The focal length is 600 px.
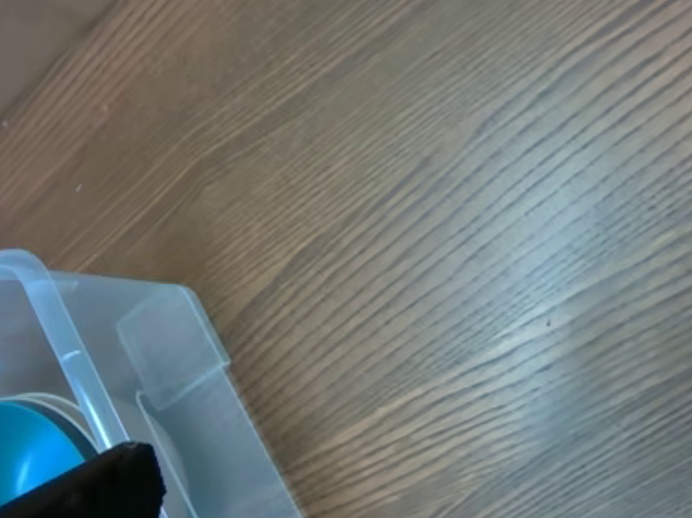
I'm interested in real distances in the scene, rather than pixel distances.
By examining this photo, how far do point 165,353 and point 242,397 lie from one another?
7.0 centimetres

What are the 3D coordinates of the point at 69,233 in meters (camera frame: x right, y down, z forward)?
(-0.217, -0.021, 0.514)

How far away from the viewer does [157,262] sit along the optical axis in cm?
47.5

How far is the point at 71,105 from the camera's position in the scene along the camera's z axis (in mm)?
515

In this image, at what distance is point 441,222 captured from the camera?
37.6 cm

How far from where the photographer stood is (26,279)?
0.337 m

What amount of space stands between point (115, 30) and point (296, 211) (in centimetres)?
21.7

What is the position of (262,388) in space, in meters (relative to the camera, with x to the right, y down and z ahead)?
(-0.056, 0.090, 0.432)

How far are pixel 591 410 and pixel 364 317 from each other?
0.154m

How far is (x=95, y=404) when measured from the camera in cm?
31.7

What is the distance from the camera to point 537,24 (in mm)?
351

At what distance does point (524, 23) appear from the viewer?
35.4 cm

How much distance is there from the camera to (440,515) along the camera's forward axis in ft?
1.225

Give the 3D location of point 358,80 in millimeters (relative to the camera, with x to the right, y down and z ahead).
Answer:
(10, -119, 403)

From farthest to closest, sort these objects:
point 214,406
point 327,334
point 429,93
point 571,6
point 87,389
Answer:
point 214,406
point 327,334
point 429,93
point 571,6
point 87,389

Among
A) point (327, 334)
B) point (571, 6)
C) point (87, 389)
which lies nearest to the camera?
point (87, 389)

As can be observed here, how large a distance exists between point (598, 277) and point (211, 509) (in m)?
0.316

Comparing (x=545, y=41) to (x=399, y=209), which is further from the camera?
(x=399, y=209)

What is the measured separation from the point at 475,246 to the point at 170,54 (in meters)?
0.277

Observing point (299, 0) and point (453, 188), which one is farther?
point (299, 0)

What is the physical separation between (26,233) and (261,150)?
231 mm

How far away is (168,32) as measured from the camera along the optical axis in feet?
1.552
